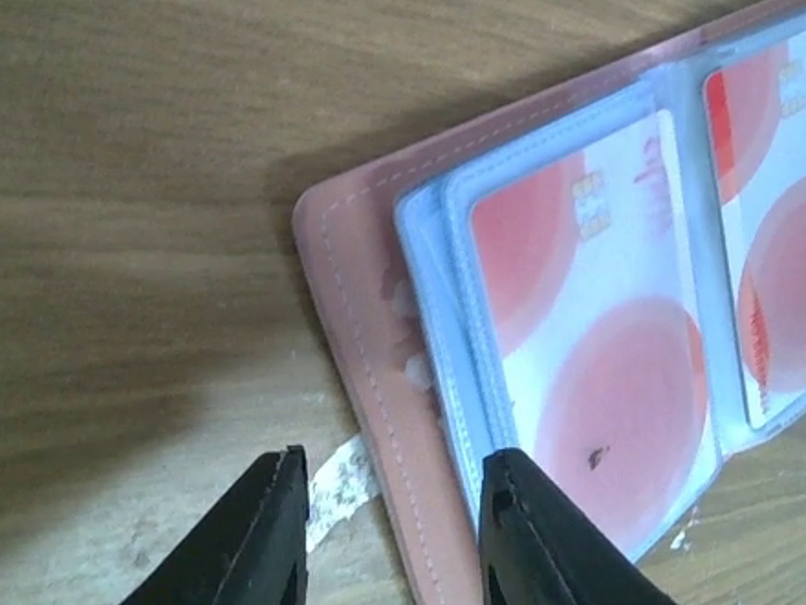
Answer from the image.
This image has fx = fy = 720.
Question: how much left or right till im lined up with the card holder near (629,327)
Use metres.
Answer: Probably 0.045 metres right.

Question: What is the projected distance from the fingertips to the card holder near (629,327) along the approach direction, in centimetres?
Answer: The card holder near (629,327) is 4.5 centimetres ahead.

